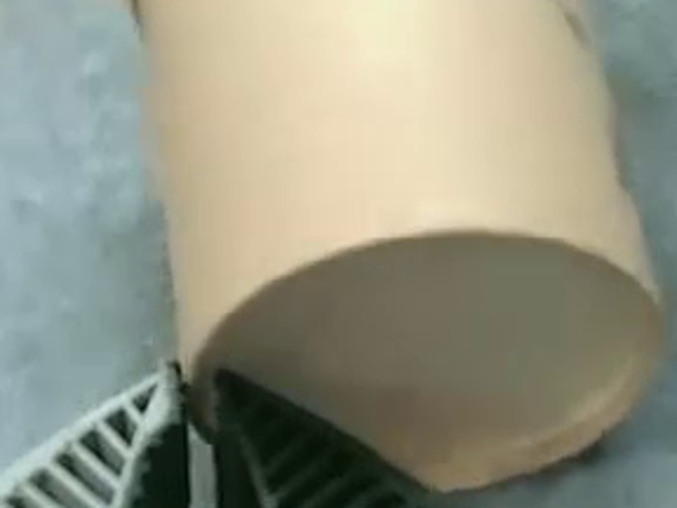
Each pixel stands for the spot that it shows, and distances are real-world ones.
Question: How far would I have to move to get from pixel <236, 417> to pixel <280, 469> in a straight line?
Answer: 1.1 centimeters

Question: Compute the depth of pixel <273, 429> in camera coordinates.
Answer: 11.4 centimeters

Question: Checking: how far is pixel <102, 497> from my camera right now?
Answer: 10.4 centimeters

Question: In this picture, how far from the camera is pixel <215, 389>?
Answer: 12.1 centimeters

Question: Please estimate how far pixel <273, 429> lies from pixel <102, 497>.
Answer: 1.9 centimeters

